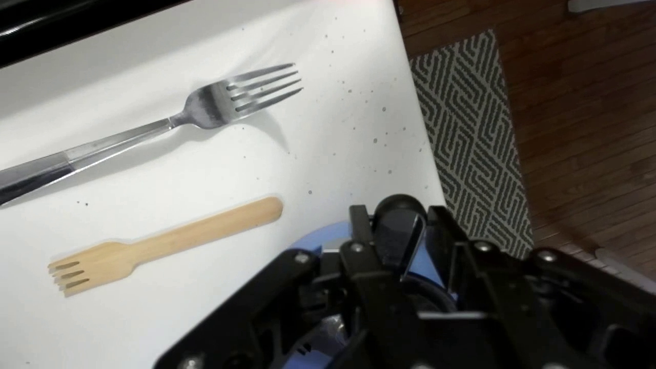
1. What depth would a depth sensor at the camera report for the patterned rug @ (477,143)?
1290 mm.
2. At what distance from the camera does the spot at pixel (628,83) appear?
1293 mm.
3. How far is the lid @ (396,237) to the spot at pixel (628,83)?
1542 mm.
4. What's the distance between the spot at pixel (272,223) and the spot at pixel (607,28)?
1443 mm.
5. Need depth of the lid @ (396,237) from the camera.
177 mm.
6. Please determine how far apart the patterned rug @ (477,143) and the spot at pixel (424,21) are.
441 mm.
